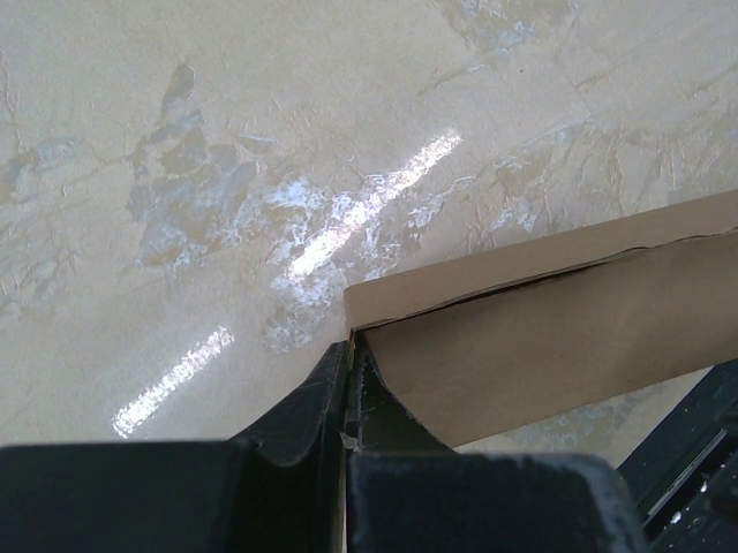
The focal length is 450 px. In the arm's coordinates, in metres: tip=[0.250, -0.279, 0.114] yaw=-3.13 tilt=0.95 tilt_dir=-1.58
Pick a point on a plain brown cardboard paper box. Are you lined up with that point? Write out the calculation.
Plain brown cardboard paper box: pixel (503, 339)
Going straight down, the gripper lands at: (351, 344)
Gap right in the picture ≈ 0.053 m
Gap up in the picture ≈ 0.005 m
Picture right, in the arm's axes = (cos(yaw), sin(yaw)) = (cos(-3.13), sin(-3.13)) = (-1.000, -0.012)
Picture up, in the arm's axes = (-sin(yaw), cos(yaw)) = (0.012, -1.000)
Move = gap right × picture right + gap up × picture up = 0.053 × (-1.000, -0.012) + 0.005 × (0.012, -1.000) = (-0.053, -0.006) m
Target = tip + move = (0.250, -0.279) + (-0.053, -0.006) = (0.197, -0.285) m
Distance to move = √((-0.053)² + (-0.006)²) = 0.053 m
Lined up (within 0.02 m)? 0.053 ≥ 0.02, so no
